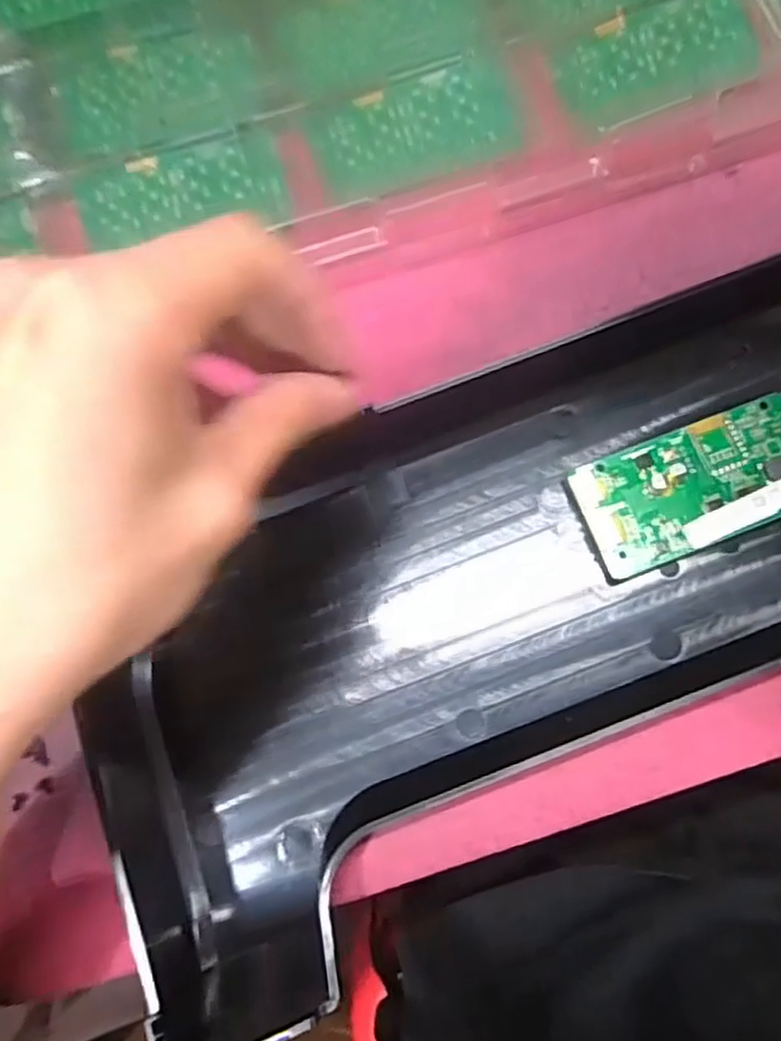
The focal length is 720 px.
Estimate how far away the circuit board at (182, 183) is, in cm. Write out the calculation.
Edges: (76, 205), (284, 176)
Physical size ≈ 9.5 cm
Size in the image = √((284 − 76)² + (205 − 176)²) = 210 px
Distance from the camera = focal length × physical size ÷ size in the image = 720 × 9.5 ÷ 210 = 32.6 cm
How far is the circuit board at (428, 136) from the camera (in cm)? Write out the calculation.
Edges: (317, 165), (511, 91)
Physical size ≈ 9.5 cm
Size in the image = √((511 − 317)² + (165 − 91)²) = 208 px
Distance from the camera = focal length × physical size ÷ size in the image = 720 × 9.5 ÷ 208 = 32.9 cm
